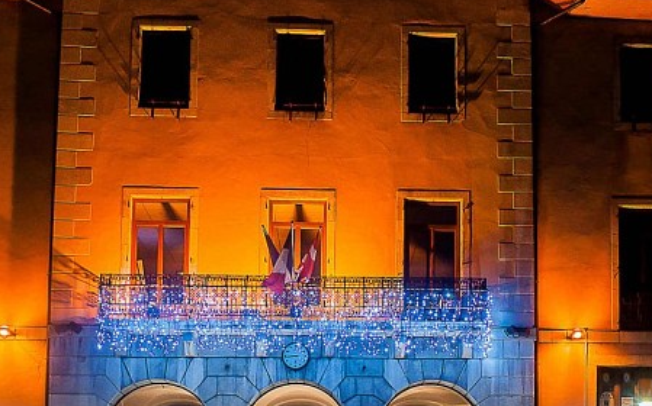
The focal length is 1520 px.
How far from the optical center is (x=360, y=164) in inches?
1272

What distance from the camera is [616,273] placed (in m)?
32.7

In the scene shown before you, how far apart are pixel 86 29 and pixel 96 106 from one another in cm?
168

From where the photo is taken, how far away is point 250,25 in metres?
32.7

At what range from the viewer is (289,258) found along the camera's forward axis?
3113 cm

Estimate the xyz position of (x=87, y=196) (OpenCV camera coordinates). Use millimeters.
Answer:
(-5020, -139, 31855)

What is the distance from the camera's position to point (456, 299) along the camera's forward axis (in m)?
31.6

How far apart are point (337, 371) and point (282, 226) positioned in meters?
3.28

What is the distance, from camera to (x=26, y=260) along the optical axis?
31.8 metres

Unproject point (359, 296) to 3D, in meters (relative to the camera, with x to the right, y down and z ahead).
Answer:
(0.69, 1.94, 31.36)

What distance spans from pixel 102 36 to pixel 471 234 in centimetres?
893

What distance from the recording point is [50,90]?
3243 centimetres

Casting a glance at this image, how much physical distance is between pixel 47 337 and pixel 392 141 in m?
8.40

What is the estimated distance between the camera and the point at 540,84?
3329cm

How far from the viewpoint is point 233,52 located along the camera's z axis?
107 ft

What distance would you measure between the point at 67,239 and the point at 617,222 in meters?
11.8

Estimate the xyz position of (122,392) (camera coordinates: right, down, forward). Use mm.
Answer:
(-4242, 3955, 31473)

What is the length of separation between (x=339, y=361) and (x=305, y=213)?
3218 millimetres
